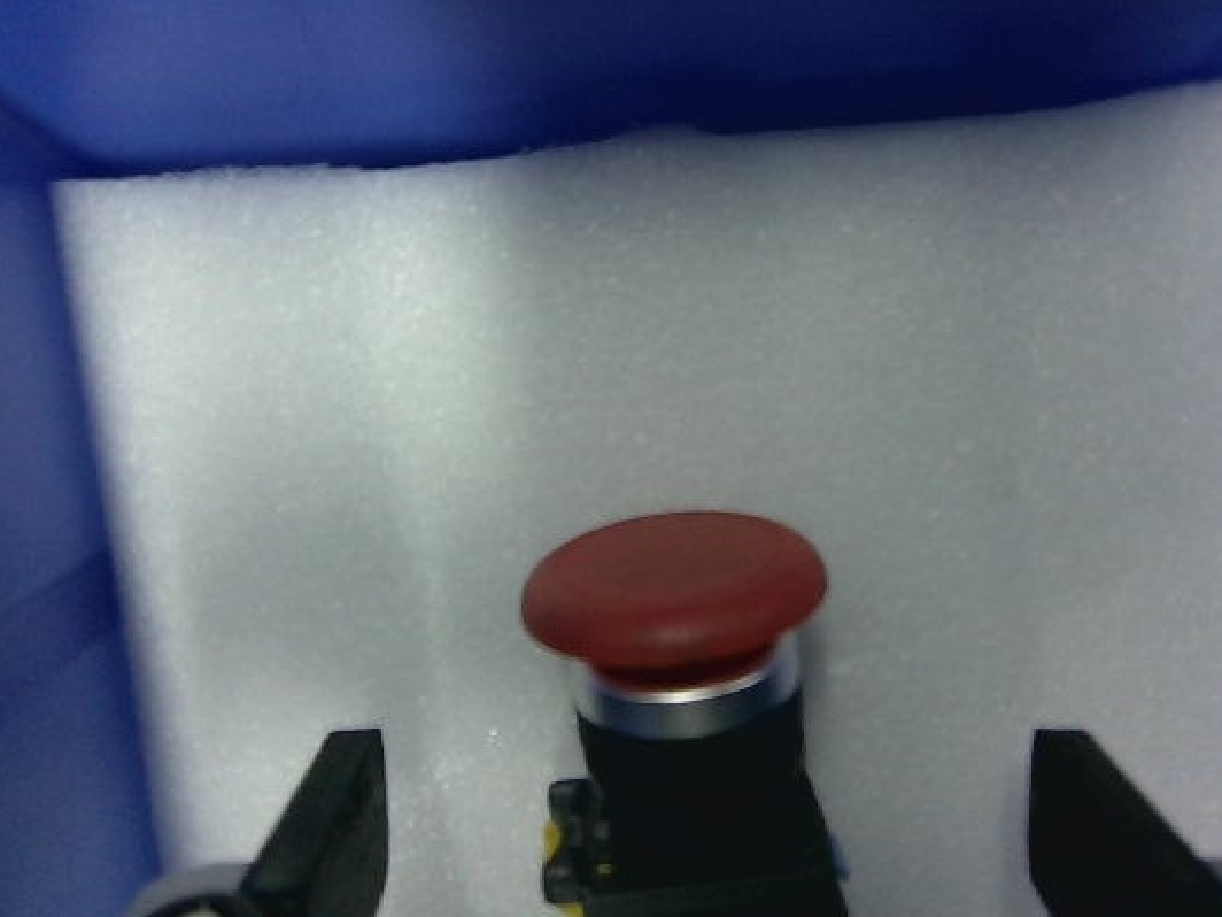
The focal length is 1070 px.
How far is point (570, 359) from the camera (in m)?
0.152
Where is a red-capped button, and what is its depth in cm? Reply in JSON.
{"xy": [687, 596], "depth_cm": 12.6}
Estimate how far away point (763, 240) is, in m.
0.150
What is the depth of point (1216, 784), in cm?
16.2
